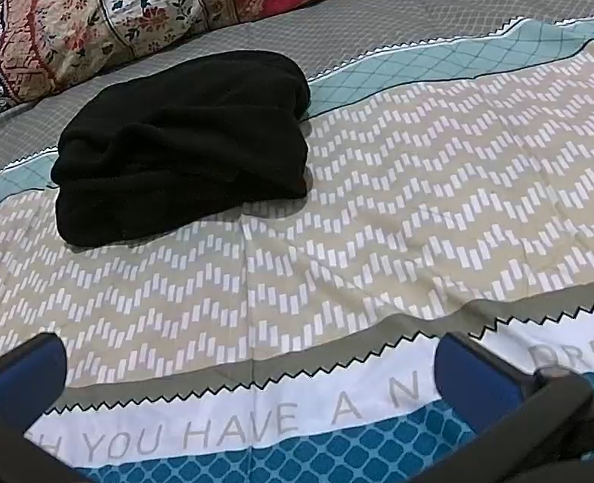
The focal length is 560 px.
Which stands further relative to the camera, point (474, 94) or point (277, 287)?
point (474, 94)

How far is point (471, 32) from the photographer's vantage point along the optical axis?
1.864 ft

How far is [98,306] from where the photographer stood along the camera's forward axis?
15.68 inches

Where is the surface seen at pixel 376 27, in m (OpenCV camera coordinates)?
(0.096, -0.246, 0.619)

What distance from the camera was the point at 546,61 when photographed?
477mm

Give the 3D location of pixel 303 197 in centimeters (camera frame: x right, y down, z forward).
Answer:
(0.5, -3.3, 43.0)

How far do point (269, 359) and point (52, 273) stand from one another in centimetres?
22.1

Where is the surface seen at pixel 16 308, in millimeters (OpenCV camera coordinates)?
(-224, 57, 414)

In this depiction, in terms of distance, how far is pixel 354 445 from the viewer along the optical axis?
0.255 metres

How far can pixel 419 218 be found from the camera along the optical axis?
35.9 centimetres

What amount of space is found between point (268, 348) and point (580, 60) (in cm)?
38.3

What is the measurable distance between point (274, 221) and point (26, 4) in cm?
68.2

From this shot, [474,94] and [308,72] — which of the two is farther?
[308,72]

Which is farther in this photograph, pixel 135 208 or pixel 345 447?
pixel 135 208

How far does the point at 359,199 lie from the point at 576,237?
6.23 inches

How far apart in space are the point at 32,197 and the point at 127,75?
0.849ft

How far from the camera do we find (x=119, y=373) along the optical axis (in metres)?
0.339

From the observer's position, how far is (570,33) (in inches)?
19.29

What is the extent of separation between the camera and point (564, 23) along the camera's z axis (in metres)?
0.524

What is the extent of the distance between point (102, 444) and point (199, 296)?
123 millimetres

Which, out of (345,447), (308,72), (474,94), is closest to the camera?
(345,447)

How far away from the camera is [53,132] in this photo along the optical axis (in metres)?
0.658

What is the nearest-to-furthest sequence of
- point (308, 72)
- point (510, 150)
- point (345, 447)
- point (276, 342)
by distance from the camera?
1. point (345, 447)
2. point (276, 342)
3. point (510, 150)
4. point (308, 72)
